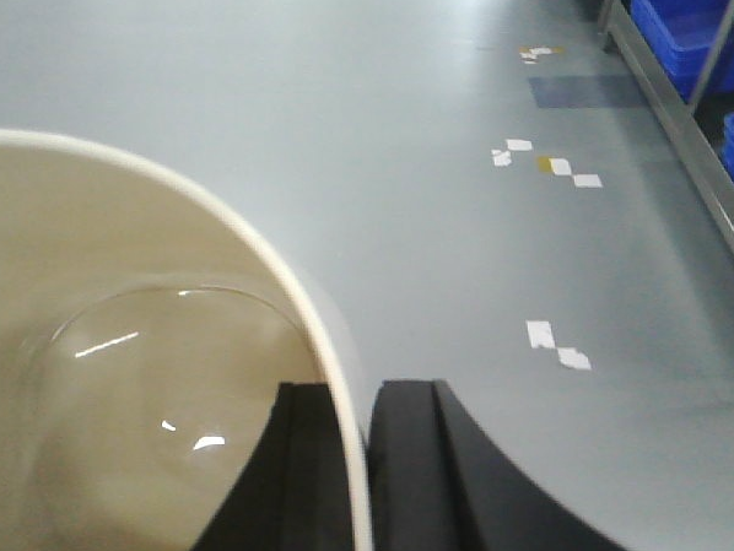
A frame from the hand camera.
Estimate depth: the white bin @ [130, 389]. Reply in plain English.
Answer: 0.20 m from the camera.
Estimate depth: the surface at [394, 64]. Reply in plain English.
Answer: 2.04 m from the camera.
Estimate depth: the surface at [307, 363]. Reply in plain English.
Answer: 0.20 m from the camera.
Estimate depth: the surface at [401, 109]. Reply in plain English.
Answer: 1.73 m from the camera.
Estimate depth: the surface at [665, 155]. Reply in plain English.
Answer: 1.87 m from the camera.
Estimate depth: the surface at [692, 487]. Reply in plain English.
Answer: 1.14 m from the camera.
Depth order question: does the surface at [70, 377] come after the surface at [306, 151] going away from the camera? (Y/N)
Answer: N
